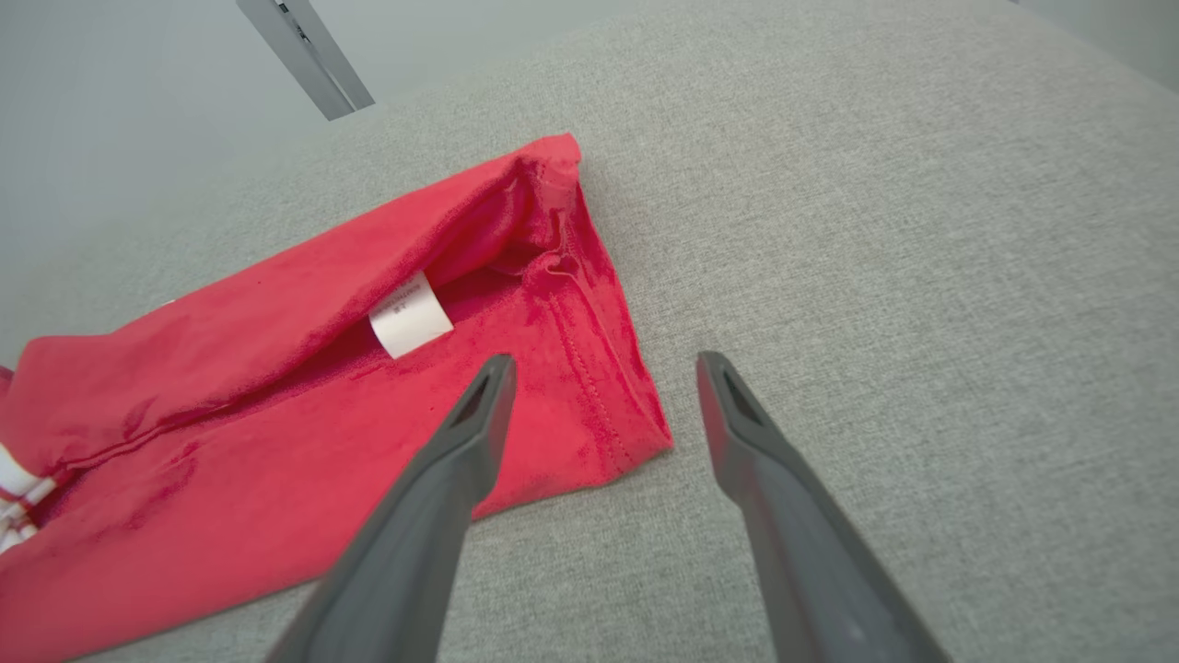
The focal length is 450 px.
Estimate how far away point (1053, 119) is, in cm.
18.2
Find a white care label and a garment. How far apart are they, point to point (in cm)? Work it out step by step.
White care label: at (407, 319), depth ≈ 18.0 cm
Garment: at (231, 422), depth ≈ 19.2 cm
Difference in the image plane ≈ 9.3 cm
Depth difference = 19.2 - 18.0 = 1.2 cm
Straight-line distance = sqrt(difference in the image plane^2 + depth difference^2) = sqrt(9.3^2 + 1.2^2) = 9.4 cm
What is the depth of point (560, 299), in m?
0.180
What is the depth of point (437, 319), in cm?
18.3
